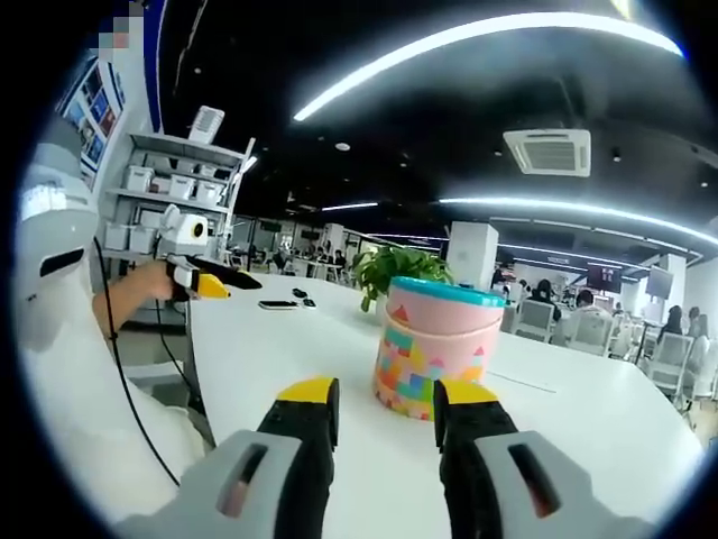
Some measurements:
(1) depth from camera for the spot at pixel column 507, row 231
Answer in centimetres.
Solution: 526.8 centimetres
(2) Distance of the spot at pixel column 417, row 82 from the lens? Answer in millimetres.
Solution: 1671 millimetres
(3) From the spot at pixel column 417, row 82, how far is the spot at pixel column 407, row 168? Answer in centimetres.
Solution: 194.3 centimetres
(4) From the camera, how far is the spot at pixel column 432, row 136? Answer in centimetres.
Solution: 254.2 centimetres
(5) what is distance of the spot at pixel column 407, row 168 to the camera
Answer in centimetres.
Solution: 360.8 centimetres
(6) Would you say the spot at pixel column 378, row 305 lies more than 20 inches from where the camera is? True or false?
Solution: True
